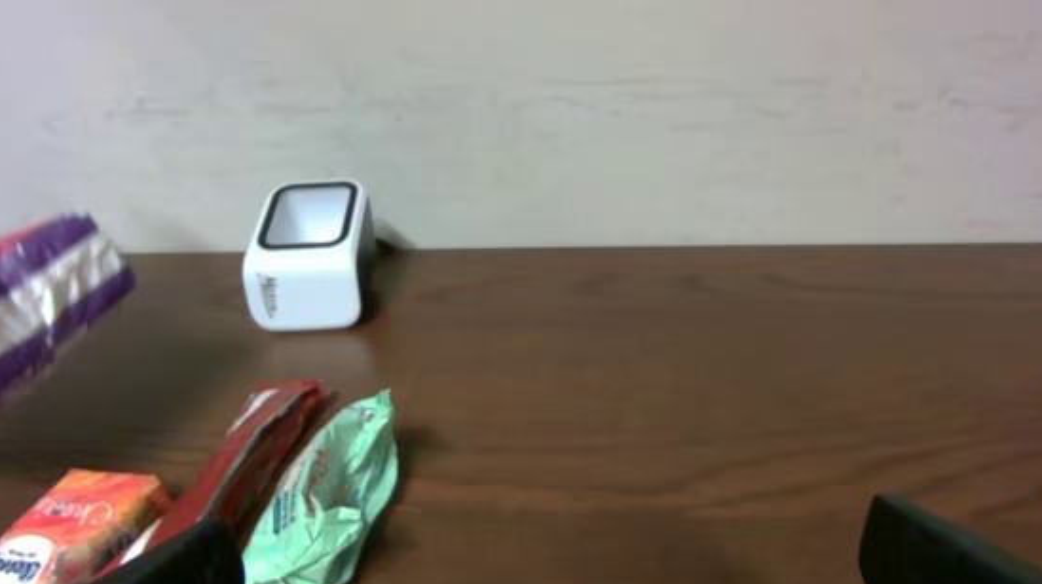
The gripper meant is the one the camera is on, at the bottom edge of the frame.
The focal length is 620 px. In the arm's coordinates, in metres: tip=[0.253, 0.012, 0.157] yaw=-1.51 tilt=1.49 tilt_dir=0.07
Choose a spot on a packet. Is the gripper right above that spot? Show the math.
Packet: at (334, 490)
Going straight down, the gripper lands: below the image
Gap right in the image ≈ -0.101 m
Gap up in the image ≈ 0.150 m
Image right, in the arm's axes = (cos(yaw), sin(yaw)) = (cos(-1.51), sin(-1.51)) = (0.061, -0.998)
Image up, in the arm's axes = (-sin(yaw), cos(yaw)) = (0.998, 0.061)
Move = gap right * image right + gap up * image up = -0.101 * (0.061, -0.998) + 0.150 * (0.998, 0.061) = (0.144, 0.110) m
Target = tip + move = (0.253, 0.012) + (0.144, 0.110) = (0.397, 0.122) m
Length of the move = sqrt(0.144^2 + 0.110^2) = 0.181 m
Lined up (within 0.02 m)? 0.181 >= 0.02, so no
